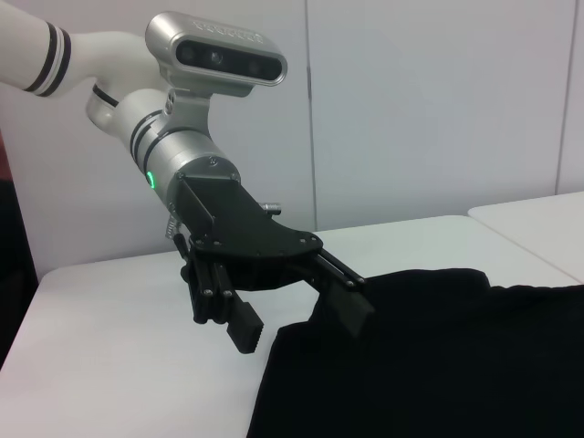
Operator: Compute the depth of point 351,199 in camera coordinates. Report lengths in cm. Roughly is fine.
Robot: 83 cm.
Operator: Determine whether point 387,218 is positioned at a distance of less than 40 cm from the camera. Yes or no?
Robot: No.
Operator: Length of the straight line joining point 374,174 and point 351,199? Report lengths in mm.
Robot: 50 mm.
